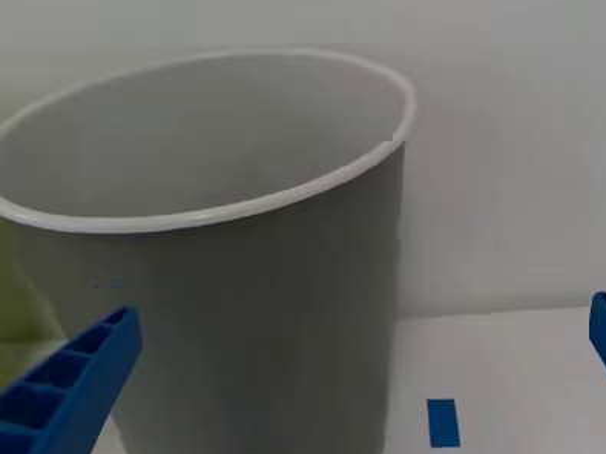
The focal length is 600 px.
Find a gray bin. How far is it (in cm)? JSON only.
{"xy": [230, 295], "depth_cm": 23.1}
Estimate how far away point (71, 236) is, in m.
0.212
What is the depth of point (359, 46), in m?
0.395
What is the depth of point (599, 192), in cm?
45.5
